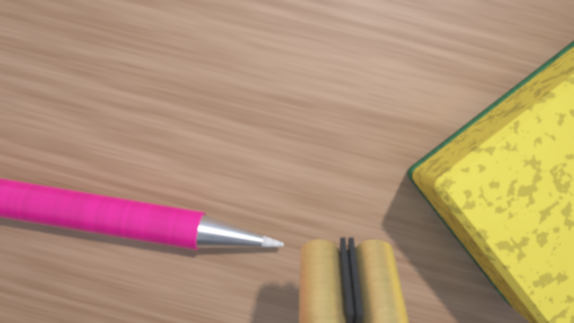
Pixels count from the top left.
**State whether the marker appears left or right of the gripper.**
left

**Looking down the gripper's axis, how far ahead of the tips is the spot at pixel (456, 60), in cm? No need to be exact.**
around 7 cm

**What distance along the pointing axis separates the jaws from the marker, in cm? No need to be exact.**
around 3 cm

